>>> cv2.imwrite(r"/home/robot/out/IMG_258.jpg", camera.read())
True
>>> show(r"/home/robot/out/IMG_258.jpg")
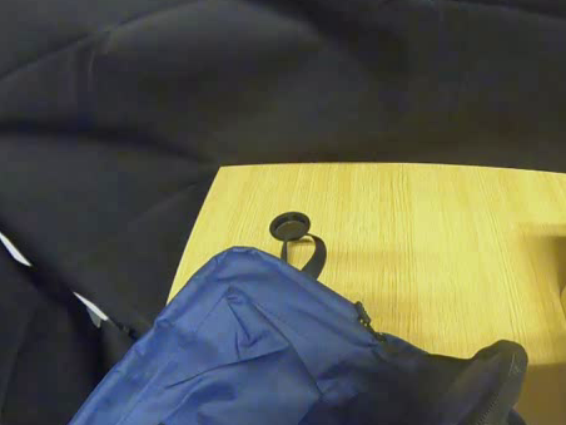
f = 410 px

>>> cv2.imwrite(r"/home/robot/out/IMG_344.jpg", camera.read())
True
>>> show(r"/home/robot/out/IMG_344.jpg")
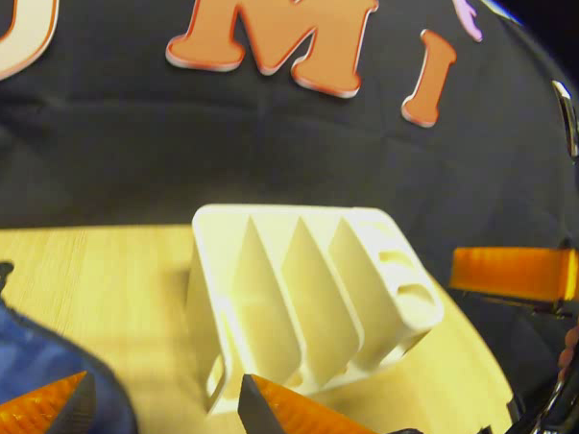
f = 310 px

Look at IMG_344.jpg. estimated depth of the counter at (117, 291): 45 cm
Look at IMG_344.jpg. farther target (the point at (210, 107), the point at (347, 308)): the point at (210, 107)
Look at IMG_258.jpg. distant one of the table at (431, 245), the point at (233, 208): the point at (233, 208)
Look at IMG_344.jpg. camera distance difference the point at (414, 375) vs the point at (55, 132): 9 cm
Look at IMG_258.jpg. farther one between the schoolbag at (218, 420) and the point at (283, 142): the point at (283, 142)
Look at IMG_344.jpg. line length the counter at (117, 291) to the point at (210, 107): 40 cm
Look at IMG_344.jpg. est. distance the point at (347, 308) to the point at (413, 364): 29 cm
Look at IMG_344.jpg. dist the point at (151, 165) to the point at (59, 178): 18 cm
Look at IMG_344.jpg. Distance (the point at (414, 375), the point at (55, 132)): 81 cm
